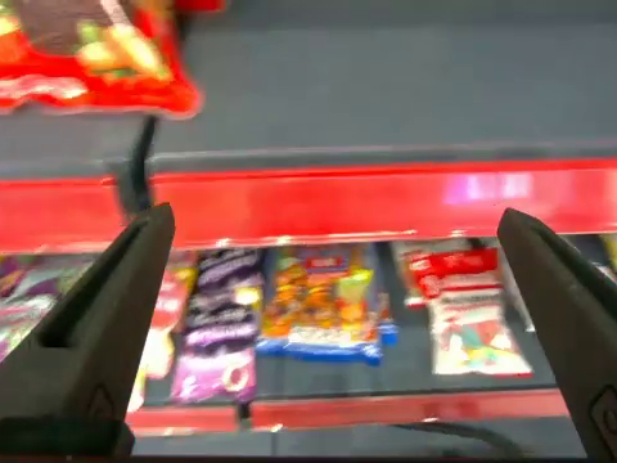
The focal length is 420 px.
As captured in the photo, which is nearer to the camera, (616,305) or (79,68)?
(616,305)

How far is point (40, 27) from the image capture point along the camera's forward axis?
0.186 m

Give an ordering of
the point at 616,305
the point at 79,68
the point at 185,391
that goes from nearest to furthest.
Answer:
the point at 616,305, the point at 79,68, the point at 185,391

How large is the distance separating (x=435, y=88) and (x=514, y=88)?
0.047m

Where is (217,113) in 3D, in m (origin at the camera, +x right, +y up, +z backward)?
(-0.051, 0.066, -0.236)

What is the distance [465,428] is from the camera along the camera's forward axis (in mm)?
491

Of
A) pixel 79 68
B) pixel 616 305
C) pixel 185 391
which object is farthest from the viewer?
pixel 185 391

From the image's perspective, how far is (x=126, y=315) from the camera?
89 millimetres

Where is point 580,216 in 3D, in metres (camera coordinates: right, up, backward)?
(0.149, 0.008, -0.229)

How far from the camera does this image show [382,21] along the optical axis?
0.983 ft

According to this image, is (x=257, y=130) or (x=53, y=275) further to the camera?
(x=53, y=275)

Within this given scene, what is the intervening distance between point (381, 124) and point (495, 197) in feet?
0.240

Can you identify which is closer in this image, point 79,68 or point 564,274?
point 564,274

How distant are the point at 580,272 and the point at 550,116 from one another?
0.170m

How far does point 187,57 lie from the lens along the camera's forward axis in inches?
10.88

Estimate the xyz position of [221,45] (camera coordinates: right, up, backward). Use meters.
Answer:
(-0.059, 0.125, -0.285)

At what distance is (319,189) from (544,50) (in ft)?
0.587

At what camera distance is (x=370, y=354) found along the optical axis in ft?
1.540

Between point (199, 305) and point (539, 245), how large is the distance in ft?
1.561

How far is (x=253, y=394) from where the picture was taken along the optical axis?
461 mm

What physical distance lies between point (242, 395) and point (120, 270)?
40.8 centimetres

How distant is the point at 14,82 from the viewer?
0.200 m

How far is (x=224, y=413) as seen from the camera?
0.464 meters
